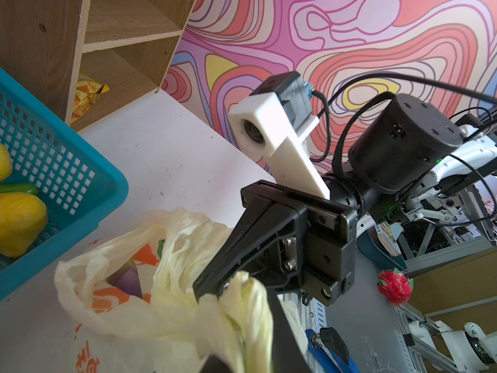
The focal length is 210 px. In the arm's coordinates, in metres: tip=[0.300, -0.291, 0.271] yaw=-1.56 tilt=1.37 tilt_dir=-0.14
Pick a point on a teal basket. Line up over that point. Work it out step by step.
Teal basket: pixel (84, 188)
Going straight down, the gripper lands: below the picture
Offset right in the picture ≈ -0.125 m
Offset up in the picture ≈ 0.161 m
Picture right, in the arm's axes = (cos(yaw), sin(yaw)) = (cos(-1.56), sin(-1.56)) = (0.011, -1.000)
Picture up, in the arm's axes = (-sin(yaw), cos(yaw)) = (1.000, 0.011)
Move = offset right × picture right + offset up × picture up = -0.125 × (0.011, -1.000) + 0.161 × (1.000, 0.011) = (0.160, 0.127) m
New position = tip + move = (0.300, -0.291) + (0.160, 0.127) = (0.460, -0.164) m
Distance to move = √(0.160² + 0.127²) = 0.204 m
Lined up to begin with (within 0.02 m)? 0.204 ≥ 0.02, so no
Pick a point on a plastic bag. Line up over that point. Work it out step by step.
Plastic bag: pixel (221, 327)
Going straight down, the gripper lands: below the picture
Offset right in the picture ≈ -0.020 m
Offset up in the picture ≈ -0.014 m, ignoring height (the point only appears above the landing spot because of the viewpoint)
Picture right, in the arm's axes = (cos(yaw), sin(yaw)) = (cos(-1.56), sin(-1.56)) = (0.011, -1.000)
Picture up, in the arm's axes = (-sin(yaw), cos(yaw)) = (1.000, 0.011)
Move = offset right × picture right + offset up × picture up = -0.020 × (0.011, -1.000) + (-0.014) × (1.000, 0.011) = (-0.014, 0.020) m
New position = tip + move = (0.300, -0.291) + (-0.014, 0.020) = (0.286, -0.271) m
Distance to move = √((-0.014)² + 0.020²) = 0.024 m
Lined up to begin with (within 0.02 m)? 0.024 ≥ 0.02, so no
